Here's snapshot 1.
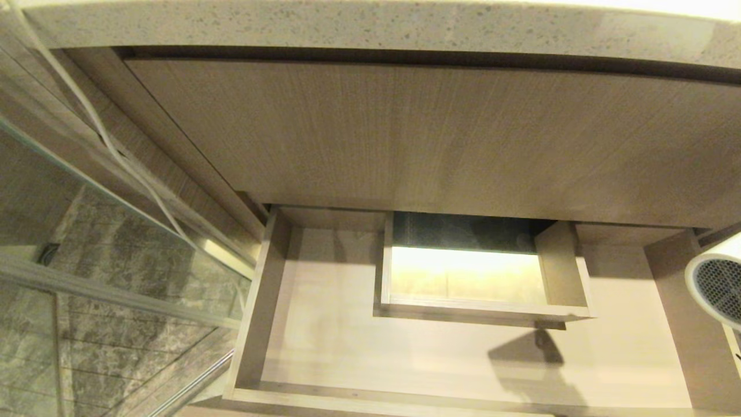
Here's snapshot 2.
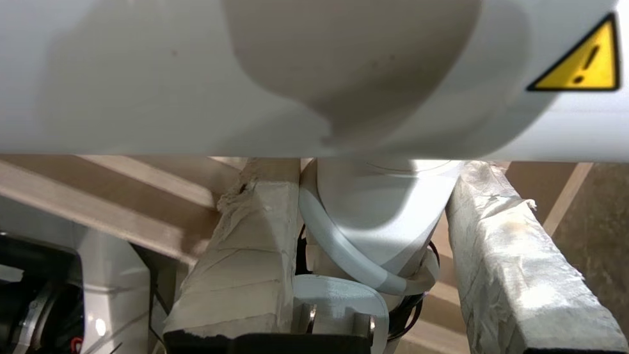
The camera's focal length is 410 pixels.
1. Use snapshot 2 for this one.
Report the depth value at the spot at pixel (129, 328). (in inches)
~24.9 inches
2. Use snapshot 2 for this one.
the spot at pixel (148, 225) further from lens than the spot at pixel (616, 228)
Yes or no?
No
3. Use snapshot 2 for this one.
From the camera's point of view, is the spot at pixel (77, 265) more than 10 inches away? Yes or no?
Yes
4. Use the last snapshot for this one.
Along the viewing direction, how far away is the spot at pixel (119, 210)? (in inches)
~13.6 inches
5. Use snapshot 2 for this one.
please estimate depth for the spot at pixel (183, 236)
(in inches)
~13.8 inches
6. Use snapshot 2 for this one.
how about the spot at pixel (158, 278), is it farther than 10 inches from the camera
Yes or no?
Yes
